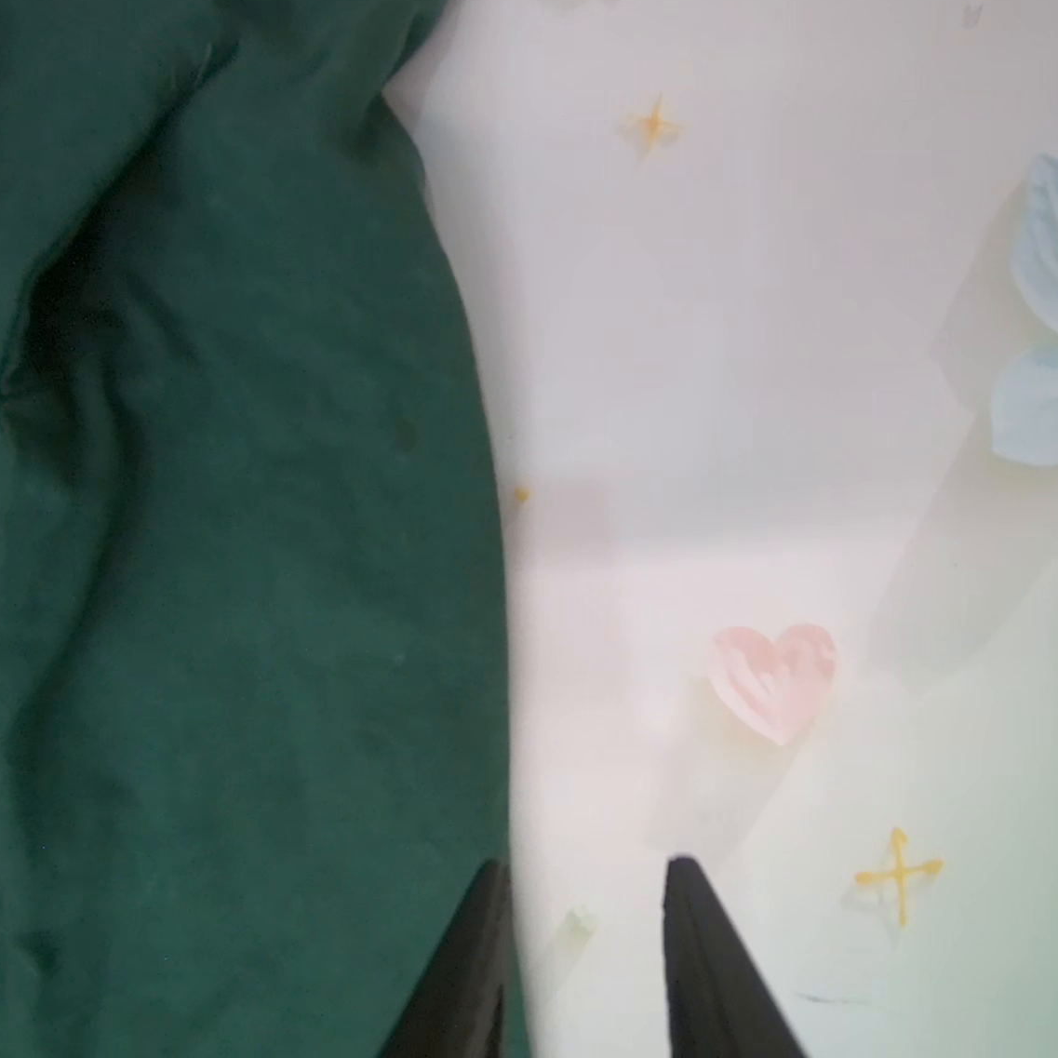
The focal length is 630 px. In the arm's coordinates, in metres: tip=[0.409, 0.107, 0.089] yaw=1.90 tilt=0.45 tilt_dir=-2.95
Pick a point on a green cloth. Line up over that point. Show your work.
Green cloth: at (111, 567)
Spot straight below the gripper: (572, 711)
Offset right in the picture ~ -0.120 m
Offset up in the picture ~ 0.039 m
Picture right, in the arm's axes = (cos(yaw), sin(yaw)) = (cos(1.90), sin(1.90)) = (-0.323, 0.946)
Picture up, in the arm's axes = (-sin(yaw), cos(yaw)) = (-0.946, -0.323)
Move = offset right * picture right + offset up * picture up = -0.120 * (-0.323, 0.946) + 0.039 * (-0.946, -0.323) = (0.002, -0.126) m
Target = tip + move = (0.409, 0.107) + (0.002, -0.126) = (0.411, -0.019) m
Distance to move = sqrt(0.002**2 + (-0.126)**2) = 0.126 m
Already lined up (within 0.02 m)? 0.126 >= 0.02, so no
